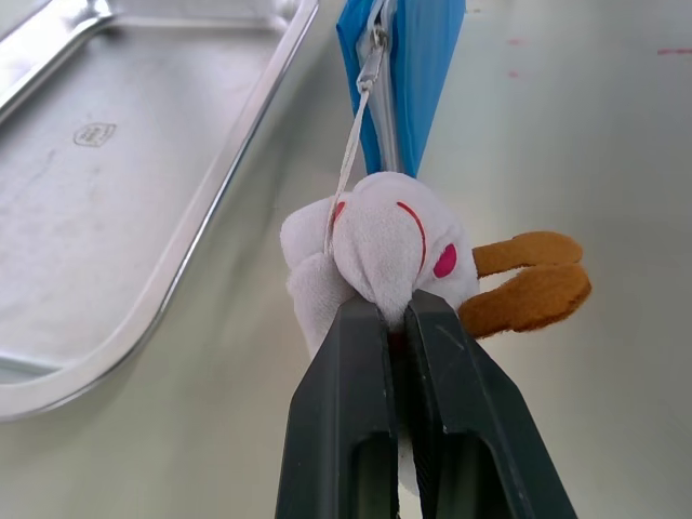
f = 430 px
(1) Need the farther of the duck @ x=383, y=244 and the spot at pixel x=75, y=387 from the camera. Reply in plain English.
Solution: Of the duck @ x=383, y=244 and the spot at pixel x=75, y=387, the one sitting further away is the spot at pixel x=75, y=387.
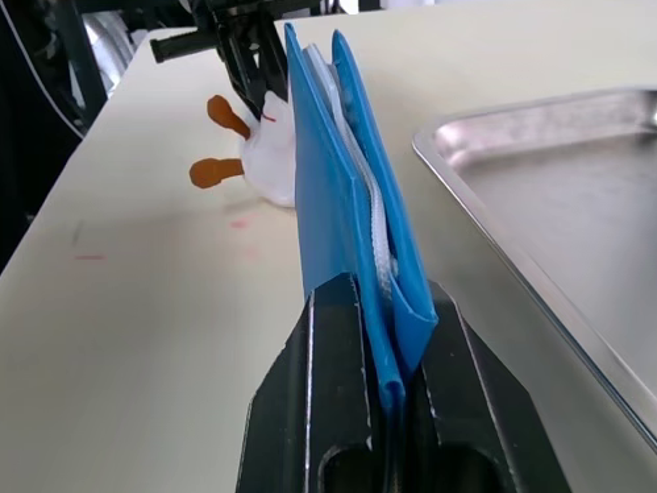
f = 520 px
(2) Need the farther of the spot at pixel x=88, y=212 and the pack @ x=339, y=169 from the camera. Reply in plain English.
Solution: Of the spot at pixel x=88, y=212 and the pack @ x=339, y=169, the one sitting further away is the spot at pixel x=88, y=212.
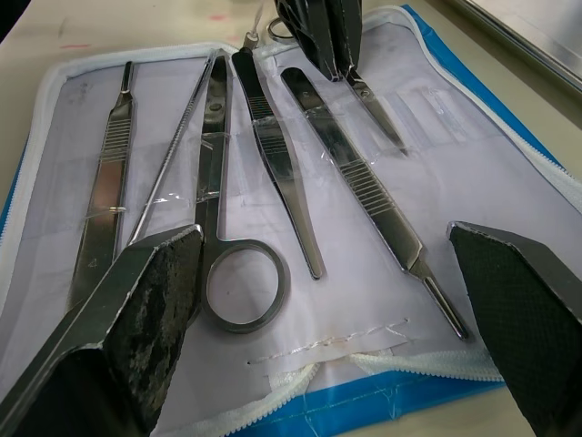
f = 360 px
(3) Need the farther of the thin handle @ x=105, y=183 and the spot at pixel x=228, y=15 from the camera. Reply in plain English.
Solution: Of the thin handle @ x=105, y=183 and the spot at pixel x=228, y=15, the one sitting further away is the spot at pixel x=228, y=15.
